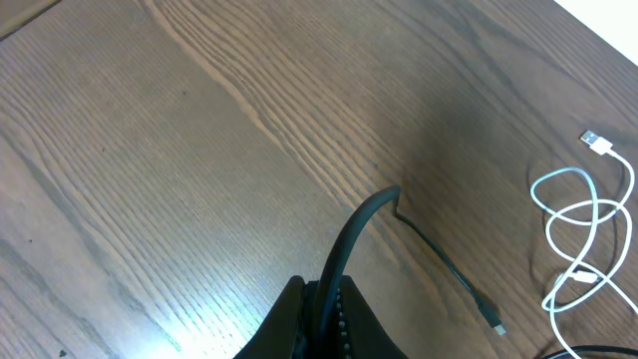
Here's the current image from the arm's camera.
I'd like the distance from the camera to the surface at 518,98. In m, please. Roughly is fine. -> The surface at 518,98 sits about 0.34 meters away.
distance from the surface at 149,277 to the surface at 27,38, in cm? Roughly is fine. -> 29 centimeters or so.
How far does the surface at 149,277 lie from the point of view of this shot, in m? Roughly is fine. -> Estimated at 0.29 meters.
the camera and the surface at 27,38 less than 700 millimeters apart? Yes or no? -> Yes.
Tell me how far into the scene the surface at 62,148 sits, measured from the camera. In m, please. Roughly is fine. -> Somewhere near 0.32 meters.
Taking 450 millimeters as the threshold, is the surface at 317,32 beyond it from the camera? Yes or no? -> No.
